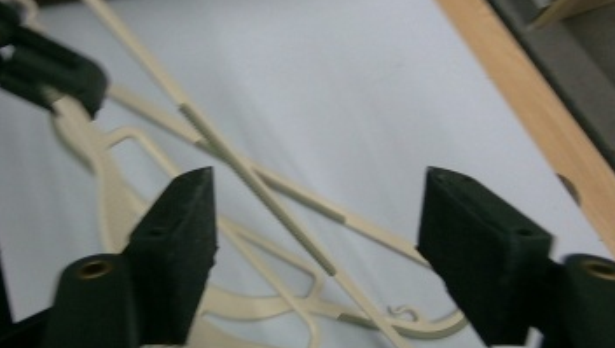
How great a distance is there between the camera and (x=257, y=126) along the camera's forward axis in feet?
1.156

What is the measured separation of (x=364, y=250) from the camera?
1.084 feet

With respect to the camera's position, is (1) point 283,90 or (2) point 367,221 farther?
(1) point 283,90

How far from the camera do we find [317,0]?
0.427 metres

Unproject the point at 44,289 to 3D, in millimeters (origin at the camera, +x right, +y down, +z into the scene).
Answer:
(-192, 84, 265)

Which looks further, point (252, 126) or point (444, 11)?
point (444, 11)

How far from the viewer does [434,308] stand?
0.325 m

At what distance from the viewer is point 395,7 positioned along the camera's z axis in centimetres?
44.8

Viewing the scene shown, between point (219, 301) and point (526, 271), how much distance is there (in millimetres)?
255

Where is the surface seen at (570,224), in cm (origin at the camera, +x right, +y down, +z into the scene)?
(25.7, 5.0, 38.6)

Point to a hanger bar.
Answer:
(266, 198)

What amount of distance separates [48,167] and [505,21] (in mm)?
1534

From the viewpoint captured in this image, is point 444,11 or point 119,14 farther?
point 444,11

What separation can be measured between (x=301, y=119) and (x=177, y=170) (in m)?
0.125

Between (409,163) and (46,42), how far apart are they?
1.002ft

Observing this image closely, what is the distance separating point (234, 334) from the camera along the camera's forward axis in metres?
0.283

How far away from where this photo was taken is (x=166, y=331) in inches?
2.79

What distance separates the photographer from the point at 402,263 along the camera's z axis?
0.334 metres
